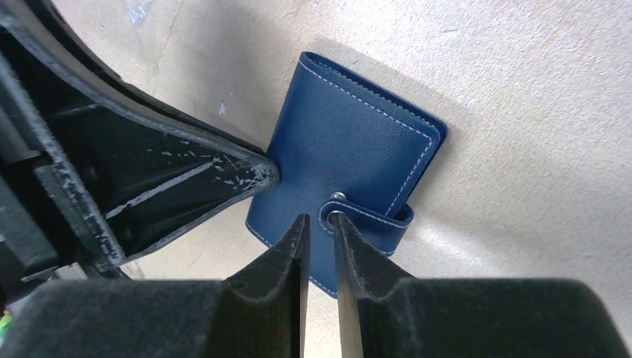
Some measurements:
Which of the spot at (616,180) and the spot at (128,68) is at the greater distance from the camera? Answer: The spot at (128,68)
I want to know how far the spot at (104,220) is from the camera. Report lengths in meters. A rough figure will do. Answer: 0.13 meters
Compute the depth of the spot at (415,246) in camera coordinates. Report lengths in meters. A rough figure will do. Answer: 0.17 meters
Say the depth of the spot at (148,168). Report lengths in meters. A rough figure will do. Answer: 0.14 meters
Please tell me the depth of the spot at (8,207) as seen from the camera. Report lengths in meters. A rough figure will do. Answer: 0.11 meters
